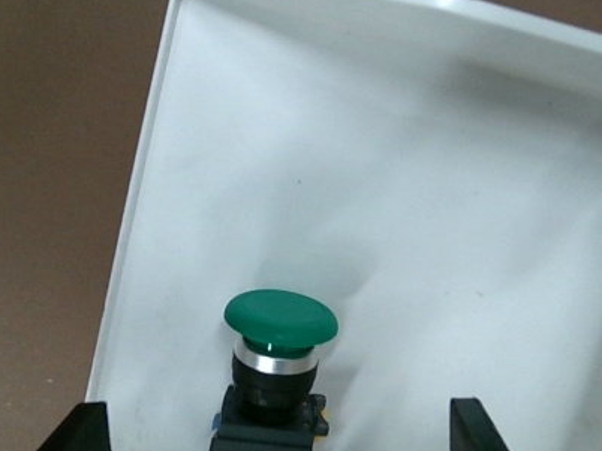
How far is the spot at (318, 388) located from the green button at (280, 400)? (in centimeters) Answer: Measured point to point, the spot at (318, 388) and the green button at (280, 400) are 3.6 centimetres apart.
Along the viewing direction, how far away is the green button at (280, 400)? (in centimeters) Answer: The camera depth at the green button at (280, 400) is 19.2 centimetres.
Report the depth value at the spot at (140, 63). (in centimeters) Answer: The spot at (140, 63) is at a depth of 27.9 centimetres.
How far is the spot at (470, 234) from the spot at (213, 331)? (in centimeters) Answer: The actual distance between the spot at (470, 234) and the spot at (213, 331) is close to 10.3 centimetres.
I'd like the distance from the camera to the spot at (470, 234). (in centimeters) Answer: The camera is separated from the spot at (470, 234) by 21.6 centimetres.
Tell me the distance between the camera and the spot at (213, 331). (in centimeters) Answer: The camera sees the spot at (213, 331) at a depth of 21.8 centimetres.
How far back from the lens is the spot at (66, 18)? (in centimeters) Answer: The z-distance from the camera to the spot at (66, 18) is 27.3 centimetres.
